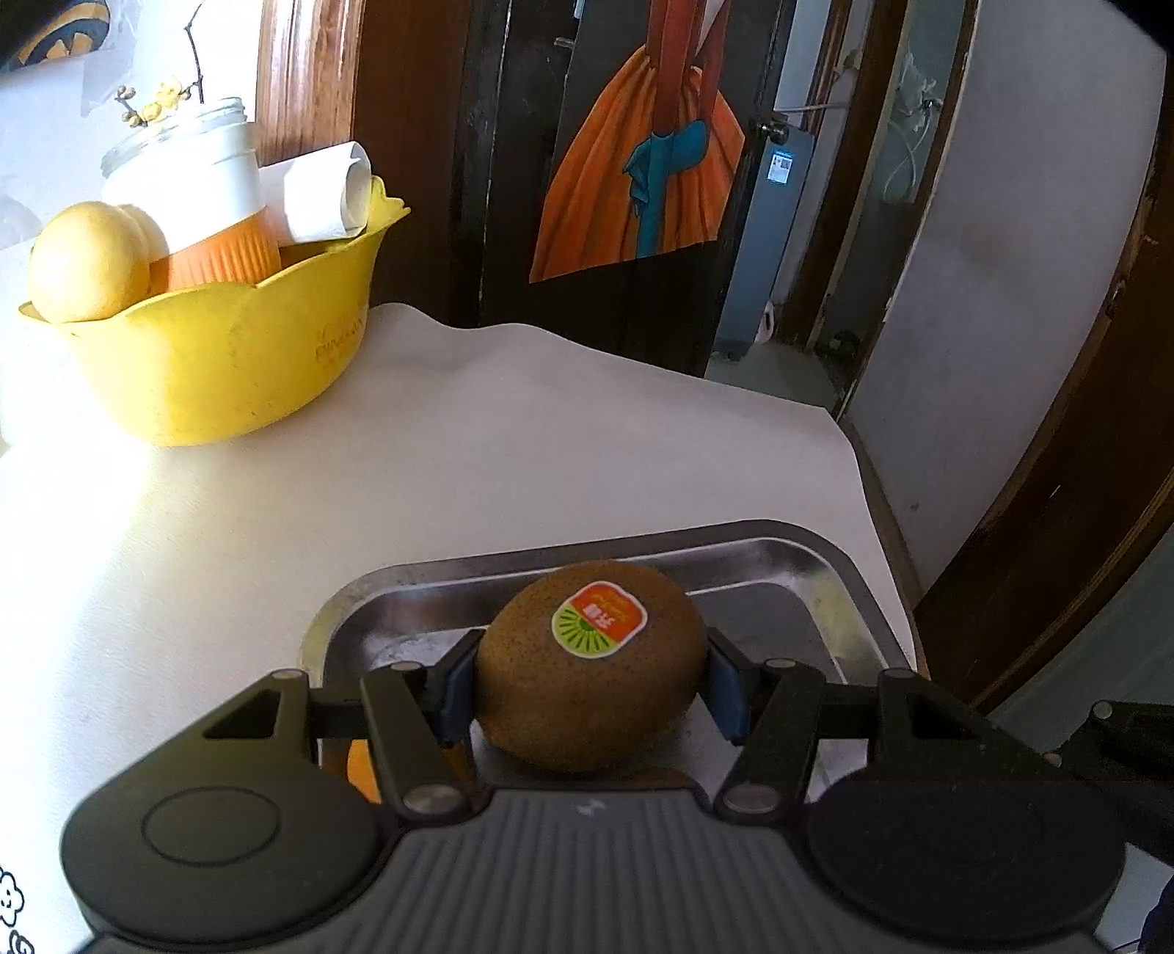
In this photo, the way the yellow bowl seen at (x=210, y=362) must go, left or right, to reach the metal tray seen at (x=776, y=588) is right.
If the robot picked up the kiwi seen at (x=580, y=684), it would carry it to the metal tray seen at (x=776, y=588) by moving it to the right in the frame.
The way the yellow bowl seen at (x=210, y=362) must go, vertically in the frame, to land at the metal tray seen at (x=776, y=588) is down.
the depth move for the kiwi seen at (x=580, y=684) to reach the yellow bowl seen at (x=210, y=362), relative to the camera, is farther
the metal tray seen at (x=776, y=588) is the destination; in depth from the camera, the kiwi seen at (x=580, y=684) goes farther
